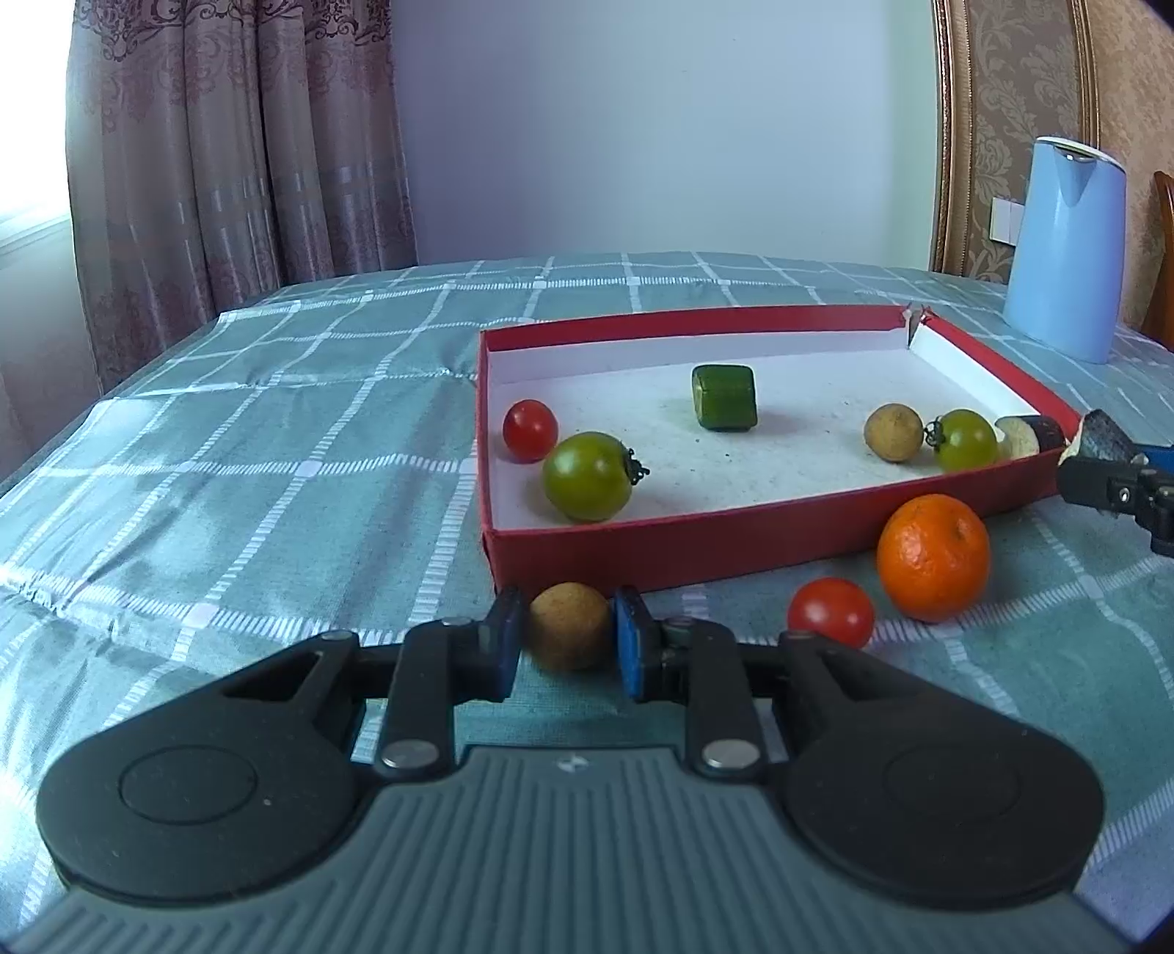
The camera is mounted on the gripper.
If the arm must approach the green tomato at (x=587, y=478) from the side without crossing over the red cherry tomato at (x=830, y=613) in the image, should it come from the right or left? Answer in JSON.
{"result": "left"}
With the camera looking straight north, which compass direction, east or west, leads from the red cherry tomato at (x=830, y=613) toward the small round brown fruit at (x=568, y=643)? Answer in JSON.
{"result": "west"}
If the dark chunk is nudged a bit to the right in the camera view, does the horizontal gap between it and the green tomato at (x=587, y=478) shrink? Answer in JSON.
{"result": "no"}
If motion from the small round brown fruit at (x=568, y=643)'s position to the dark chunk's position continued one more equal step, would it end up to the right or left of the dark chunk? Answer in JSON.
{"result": "right"}
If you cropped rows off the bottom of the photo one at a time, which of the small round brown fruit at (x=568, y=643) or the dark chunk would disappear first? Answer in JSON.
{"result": "the small round brown fruit"}
